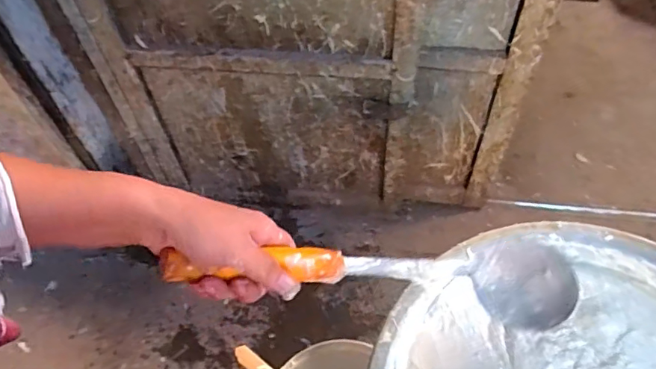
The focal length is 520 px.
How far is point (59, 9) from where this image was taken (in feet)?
3.569

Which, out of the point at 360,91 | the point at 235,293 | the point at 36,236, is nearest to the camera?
the point at 36,236

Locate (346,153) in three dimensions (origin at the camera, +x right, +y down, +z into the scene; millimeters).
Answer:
(48, -81, 1344)

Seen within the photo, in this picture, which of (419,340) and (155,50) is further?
(155,50)

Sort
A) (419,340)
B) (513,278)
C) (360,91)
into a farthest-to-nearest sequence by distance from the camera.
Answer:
(360,91) > (419,340) > (513,278)

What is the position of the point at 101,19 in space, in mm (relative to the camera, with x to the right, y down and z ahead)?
(-487, -355, 1112)

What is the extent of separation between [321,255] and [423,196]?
1124 mm

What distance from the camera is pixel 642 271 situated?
678 millimetres

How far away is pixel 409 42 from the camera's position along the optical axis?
1011 millimetres

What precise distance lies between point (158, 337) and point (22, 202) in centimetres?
111.8

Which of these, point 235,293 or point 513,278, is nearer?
point 235,293

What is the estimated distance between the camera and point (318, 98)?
119.7 cm

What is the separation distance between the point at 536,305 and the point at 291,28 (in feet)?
2.453

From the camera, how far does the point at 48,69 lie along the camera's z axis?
112.9cm

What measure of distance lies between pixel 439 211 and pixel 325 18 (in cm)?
71.4

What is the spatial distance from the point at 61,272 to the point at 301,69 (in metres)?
0.955

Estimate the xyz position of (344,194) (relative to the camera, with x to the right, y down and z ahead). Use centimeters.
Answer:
(4.6, 2.9, 146.6)

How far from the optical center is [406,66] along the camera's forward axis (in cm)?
107.0

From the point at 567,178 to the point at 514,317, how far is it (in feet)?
4.098

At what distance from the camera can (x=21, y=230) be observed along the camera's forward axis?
1.119ft

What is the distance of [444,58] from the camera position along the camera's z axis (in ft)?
3.680

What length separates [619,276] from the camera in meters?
0.688

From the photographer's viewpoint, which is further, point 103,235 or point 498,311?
point 498,311
